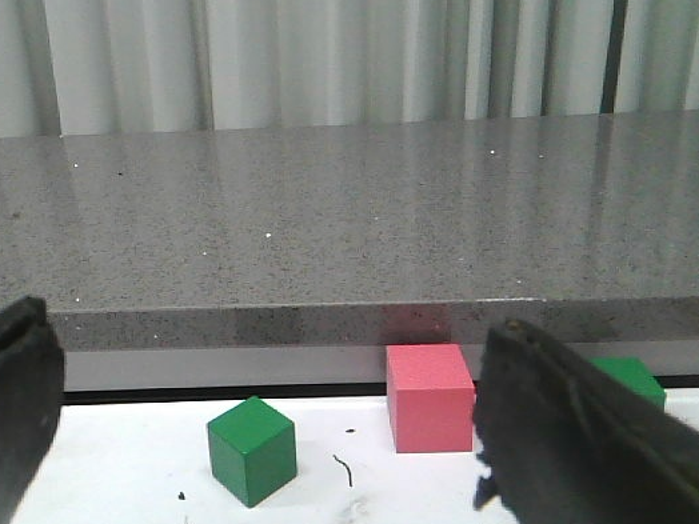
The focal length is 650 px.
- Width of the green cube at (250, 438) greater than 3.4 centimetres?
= yes
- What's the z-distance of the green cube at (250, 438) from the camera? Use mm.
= 474
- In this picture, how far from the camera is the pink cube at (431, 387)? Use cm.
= 50.1
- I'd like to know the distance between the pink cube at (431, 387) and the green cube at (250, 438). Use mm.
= 143
